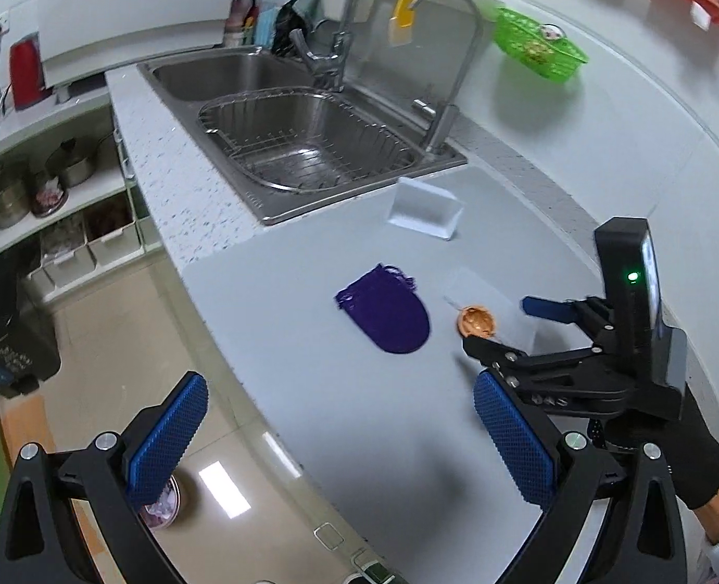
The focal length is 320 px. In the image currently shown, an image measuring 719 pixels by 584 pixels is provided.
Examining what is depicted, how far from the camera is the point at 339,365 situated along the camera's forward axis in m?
0.23

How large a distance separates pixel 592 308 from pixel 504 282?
5.33 inches

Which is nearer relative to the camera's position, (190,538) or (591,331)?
(591,331)

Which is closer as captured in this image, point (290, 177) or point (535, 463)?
point (535, 463)

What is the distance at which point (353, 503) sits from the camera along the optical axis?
175 mm

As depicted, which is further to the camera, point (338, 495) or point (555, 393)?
point (338, 495)

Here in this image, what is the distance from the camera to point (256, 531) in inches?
28.10

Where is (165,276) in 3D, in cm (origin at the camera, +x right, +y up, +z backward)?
(-78.1, 6.1, -112.3)

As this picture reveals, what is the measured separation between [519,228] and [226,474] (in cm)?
97.6

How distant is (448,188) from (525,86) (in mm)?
258

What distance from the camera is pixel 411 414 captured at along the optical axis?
0.732 feet

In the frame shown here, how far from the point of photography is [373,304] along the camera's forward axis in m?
0.26

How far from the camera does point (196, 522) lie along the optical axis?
67.1 centimetres

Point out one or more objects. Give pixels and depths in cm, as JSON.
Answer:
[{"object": "green basket", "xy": [539, 49], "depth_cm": 29.4}, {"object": "shell", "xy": [477, 320], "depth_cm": 28.0}, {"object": "steel sink", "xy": [307, 145], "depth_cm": 62.0}]

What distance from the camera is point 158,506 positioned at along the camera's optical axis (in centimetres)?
62.6

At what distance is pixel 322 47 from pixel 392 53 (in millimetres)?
216

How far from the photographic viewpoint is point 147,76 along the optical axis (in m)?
0.48

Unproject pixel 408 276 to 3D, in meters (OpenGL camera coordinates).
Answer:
(0.048, 0.015, -0.306)
